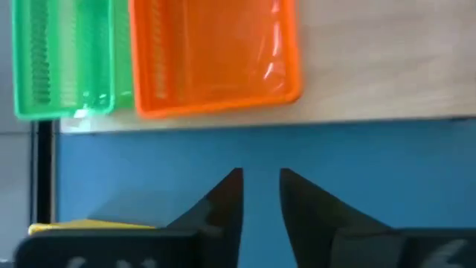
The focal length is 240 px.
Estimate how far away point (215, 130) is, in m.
0.264
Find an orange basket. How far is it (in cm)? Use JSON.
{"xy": [216, 48], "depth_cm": 21.5}
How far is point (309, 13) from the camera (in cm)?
19.4
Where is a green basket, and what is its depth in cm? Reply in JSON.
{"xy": [71, 47], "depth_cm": 25.5}
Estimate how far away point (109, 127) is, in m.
0.256
